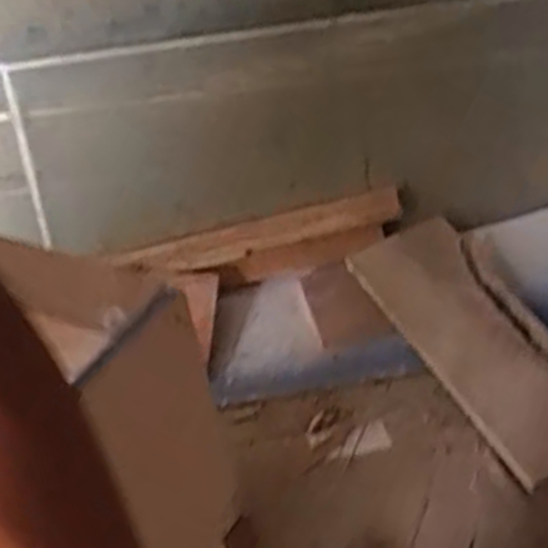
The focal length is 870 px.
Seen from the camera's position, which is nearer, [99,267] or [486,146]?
[99,267]

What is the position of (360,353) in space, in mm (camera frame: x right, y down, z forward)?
(109, 100, 1103)

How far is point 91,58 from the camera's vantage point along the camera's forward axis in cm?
120.3

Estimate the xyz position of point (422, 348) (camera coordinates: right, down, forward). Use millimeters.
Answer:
(183, 91, 1070)

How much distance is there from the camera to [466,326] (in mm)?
1068

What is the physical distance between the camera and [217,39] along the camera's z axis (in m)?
1.20

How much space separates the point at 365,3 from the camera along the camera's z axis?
115.4 cm

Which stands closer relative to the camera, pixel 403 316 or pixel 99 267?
pixel 99 267

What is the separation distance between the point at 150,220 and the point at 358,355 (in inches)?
13.15

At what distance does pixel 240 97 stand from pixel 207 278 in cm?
24.2

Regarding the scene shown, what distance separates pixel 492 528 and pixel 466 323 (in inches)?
11.29

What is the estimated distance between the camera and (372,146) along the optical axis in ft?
4.18

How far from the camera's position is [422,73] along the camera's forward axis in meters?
1.23

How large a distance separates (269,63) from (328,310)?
0.33m

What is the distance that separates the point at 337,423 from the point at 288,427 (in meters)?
0.06

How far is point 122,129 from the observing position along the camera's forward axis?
1.22 m

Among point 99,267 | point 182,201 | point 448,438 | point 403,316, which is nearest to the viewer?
point 99,267

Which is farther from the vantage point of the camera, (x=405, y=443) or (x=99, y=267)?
(x=405, y=443)

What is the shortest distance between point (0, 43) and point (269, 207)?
36.9cm

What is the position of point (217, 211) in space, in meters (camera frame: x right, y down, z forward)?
(-0.069, -0.078, 1.210)

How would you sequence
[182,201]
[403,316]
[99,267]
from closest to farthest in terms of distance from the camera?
[99,267], [403,316], [182,201]

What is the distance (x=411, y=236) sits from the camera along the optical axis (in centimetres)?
117.4

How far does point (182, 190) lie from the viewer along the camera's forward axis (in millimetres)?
1221
